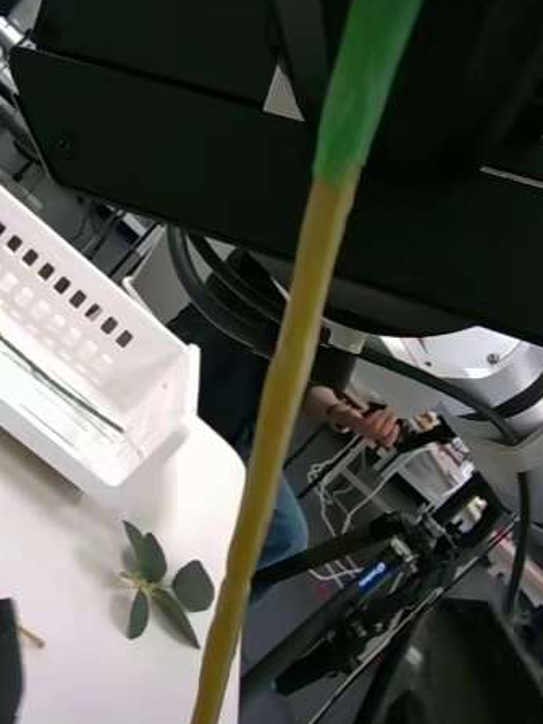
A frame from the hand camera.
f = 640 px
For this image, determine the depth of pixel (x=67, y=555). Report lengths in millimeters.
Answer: 507 mm
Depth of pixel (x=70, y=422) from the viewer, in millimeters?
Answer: 647 mm
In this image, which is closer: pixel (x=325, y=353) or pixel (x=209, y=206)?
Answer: pixel (x=209, y=206)
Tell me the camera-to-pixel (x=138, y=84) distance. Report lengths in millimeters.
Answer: 87 mm
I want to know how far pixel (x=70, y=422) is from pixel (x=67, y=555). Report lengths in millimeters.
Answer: 173 mm
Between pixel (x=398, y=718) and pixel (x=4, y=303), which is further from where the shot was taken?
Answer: pixel (x=398, y=718)
